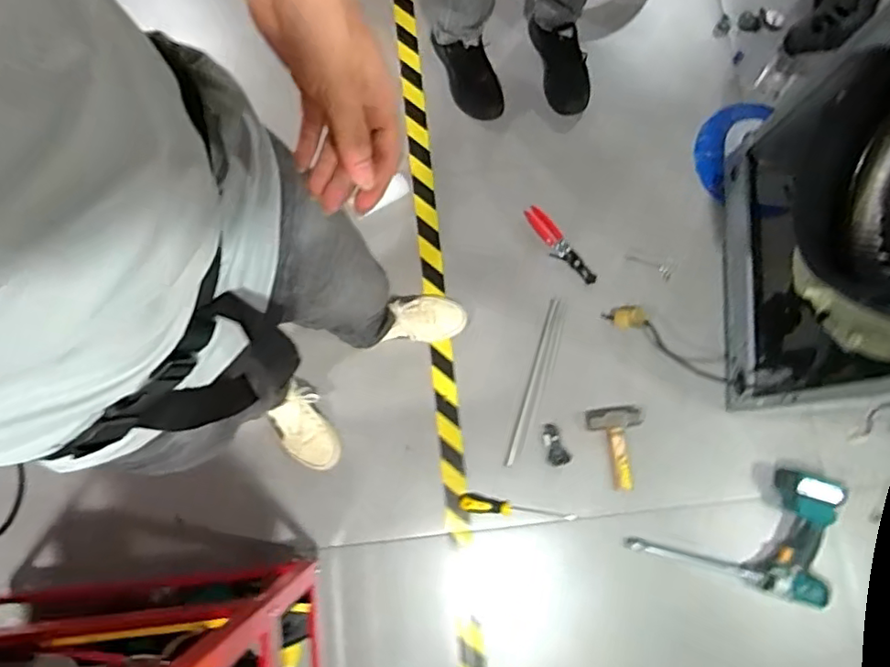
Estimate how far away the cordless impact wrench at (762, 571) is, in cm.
122.4
